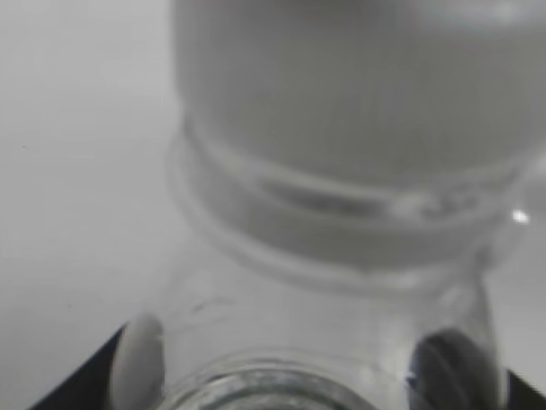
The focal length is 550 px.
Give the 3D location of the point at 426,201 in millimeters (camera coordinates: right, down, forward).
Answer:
(88, -2, 318)

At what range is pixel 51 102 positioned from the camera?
0.368 metres

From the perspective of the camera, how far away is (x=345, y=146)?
0.355 meters

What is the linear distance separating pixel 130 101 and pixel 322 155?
0.139 meters

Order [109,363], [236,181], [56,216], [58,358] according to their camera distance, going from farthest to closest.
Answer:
[236,181] > [56,216] > [58,358] > [109,363]

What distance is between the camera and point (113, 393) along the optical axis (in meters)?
0.089

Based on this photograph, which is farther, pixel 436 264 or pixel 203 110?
pixel 203 110

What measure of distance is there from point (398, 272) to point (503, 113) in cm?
19.7

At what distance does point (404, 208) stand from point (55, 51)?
0.296m

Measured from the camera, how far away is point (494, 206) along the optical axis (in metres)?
0.321

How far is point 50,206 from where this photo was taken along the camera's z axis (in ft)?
0.932

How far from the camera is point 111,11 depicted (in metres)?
0.510

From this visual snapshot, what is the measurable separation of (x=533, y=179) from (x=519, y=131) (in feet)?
0.190

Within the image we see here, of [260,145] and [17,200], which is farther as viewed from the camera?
[260,145]

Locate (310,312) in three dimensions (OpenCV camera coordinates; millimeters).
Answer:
(17, 47, 244)

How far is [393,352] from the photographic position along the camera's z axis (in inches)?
9.05

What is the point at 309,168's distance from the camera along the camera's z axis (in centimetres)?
34.1
